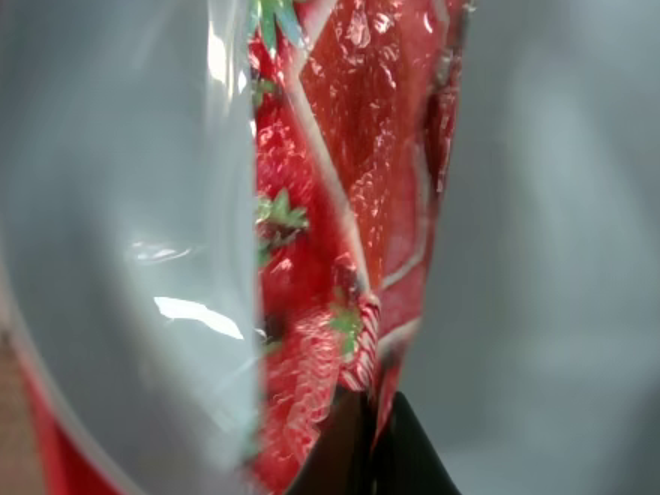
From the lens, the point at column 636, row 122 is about 87 millimetres away.
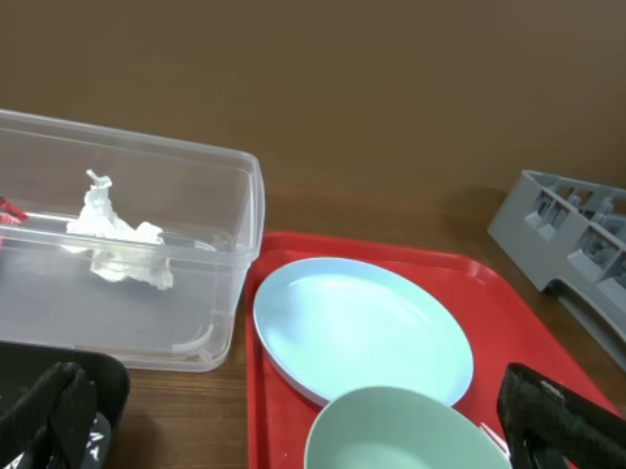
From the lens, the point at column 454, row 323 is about 386 millimetres away.
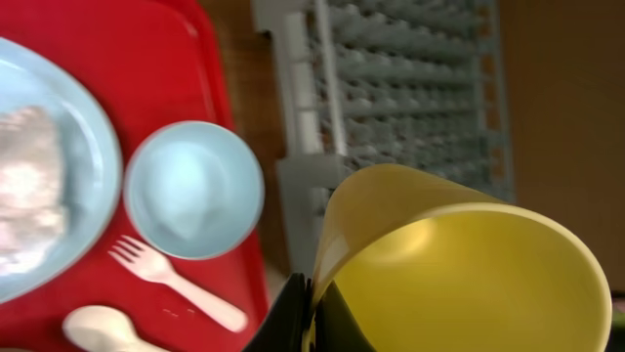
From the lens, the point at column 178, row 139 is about 288 millimetres away.
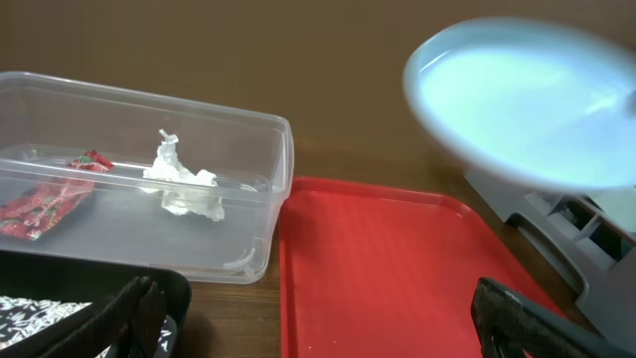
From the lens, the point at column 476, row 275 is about 384 millimetres away.
